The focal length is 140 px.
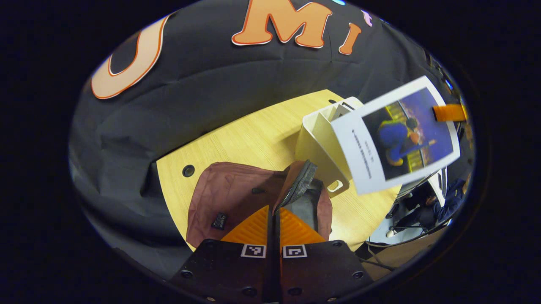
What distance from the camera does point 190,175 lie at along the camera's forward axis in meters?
0.43

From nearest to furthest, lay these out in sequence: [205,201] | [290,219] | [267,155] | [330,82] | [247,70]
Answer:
1. [290,219]
2. [205,201]
3. [247,70]
4. [267,155]
5. [330,82]

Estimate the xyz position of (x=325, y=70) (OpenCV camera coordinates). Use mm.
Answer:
(310, -529, 564)

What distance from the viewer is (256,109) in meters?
0.58

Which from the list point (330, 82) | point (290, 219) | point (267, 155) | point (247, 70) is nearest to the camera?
point (290, 219)

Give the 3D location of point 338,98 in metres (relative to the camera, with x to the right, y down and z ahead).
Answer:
(0.463, -0.428, 0.749)

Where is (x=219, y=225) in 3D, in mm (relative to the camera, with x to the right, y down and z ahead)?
(-112, 181, 250)

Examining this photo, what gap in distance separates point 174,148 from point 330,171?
603 millimetres

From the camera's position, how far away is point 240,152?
0.49 meters

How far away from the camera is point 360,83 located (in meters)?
0.86

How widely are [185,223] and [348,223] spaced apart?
549 mm

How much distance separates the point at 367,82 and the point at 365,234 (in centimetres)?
127.7

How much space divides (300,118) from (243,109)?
0.26m

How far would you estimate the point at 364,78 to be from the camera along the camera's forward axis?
78.8 cm

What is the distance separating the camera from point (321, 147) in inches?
12.71

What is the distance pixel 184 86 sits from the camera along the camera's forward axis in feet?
0.87

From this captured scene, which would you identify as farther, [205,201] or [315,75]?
[315,75]

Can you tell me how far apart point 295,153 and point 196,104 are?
0.38m

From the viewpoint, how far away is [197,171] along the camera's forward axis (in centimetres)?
44.2

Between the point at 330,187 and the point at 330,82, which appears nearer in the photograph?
the point at 330,187

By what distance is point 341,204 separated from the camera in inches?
14.98

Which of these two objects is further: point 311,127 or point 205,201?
point 311,127

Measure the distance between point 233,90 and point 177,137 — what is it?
28.0 cm
